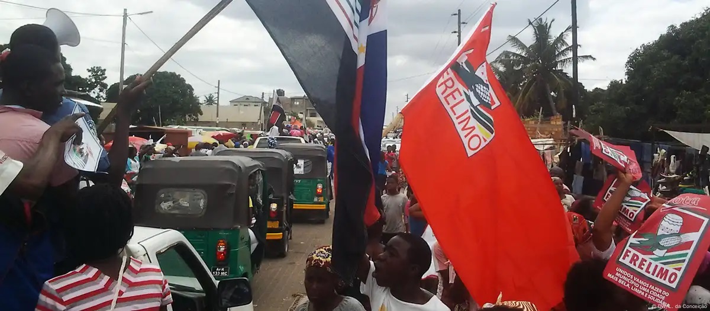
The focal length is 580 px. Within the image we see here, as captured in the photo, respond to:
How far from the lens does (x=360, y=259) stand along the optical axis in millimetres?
2488

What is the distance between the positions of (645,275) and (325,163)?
10888 mm

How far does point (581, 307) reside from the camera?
8.27 ft

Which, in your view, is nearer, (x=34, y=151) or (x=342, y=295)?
(x=34, y=151)

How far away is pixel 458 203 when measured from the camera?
313 centimetres

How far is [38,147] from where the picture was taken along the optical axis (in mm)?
1931

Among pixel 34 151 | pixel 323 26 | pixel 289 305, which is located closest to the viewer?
pixel 34 151

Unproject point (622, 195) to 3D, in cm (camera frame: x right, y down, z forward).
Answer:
(156, 23, 338)

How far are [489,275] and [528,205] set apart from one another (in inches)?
17.8

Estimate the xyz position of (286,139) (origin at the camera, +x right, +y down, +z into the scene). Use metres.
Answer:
(-2.39, -0.56, 20.30)

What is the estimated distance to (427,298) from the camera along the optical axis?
110 inches

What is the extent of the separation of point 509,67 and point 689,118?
54.8ft

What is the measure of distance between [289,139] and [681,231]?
59.3 ft

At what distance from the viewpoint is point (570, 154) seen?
441 inches

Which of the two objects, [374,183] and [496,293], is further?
[496,293]

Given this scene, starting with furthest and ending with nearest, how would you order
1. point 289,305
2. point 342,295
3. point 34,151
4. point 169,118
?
1. point 169,118
2. point 289,305
3. point 342,295
4. point 34,151

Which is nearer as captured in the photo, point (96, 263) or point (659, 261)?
point (96, 263)

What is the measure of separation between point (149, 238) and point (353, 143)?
1.28 m

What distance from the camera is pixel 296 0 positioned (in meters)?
2.36

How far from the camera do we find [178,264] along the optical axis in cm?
334

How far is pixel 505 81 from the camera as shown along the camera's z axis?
38.1m

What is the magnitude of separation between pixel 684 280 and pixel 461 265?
1046 mm

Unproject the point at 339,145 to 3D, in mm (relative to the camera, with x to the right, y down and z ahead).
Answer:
(-65, -42, 2408)
